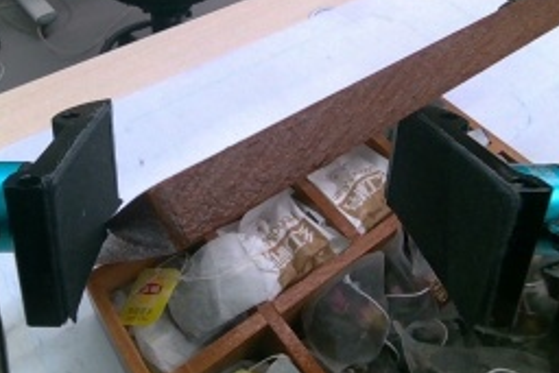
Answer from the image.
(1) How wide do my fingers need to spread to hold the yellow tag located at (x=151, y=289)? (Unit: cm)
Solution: 1.8
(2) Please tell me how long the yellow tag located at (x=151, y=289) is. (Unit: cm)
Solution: 2.9
